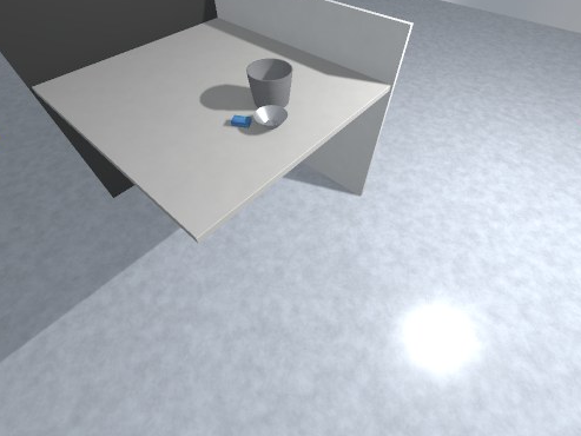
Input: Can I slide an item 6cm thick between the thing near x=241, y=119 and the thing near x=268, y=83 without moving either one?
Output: Yep
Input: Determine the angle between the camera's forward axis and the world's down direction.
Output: 36°
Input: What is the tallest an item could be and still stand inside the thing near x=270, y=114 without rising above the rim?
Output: 4cm
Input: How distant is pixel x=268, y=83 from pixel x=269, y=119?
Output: 13cm
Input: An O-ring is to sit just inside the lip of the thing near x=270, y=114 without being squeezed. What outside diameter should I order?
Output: 13cm
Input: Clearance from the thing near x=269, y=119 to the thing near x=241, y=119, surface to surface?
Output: 3cm
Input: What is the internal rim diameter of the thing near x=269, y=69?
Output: 17cm
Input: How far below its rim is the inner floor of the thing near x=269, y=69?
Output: 13cm
